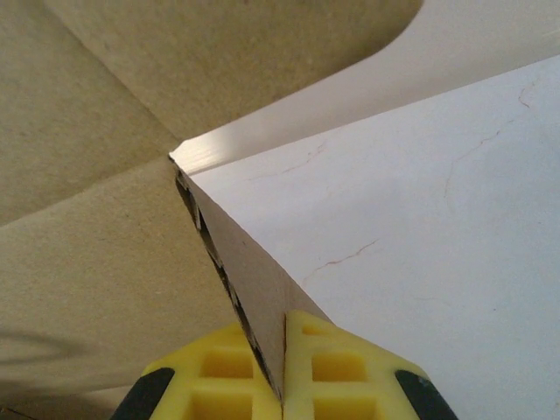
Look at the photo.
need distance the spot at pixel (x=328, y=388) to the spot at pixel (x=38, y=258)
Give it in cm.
Just about 8 cm.
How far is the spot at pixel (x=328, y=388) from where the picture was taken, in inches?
About 2 in from the camera.
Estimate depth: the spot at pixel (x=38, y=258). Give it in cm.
Roughly 9 cm.
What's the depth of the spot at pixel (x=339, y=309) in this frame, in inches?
It's about 10 in away.
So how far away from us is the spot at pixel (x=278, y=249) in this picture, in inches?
Roughly 13 in from the viewpoint.
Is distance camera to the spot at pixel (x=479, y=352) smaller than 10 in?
yes
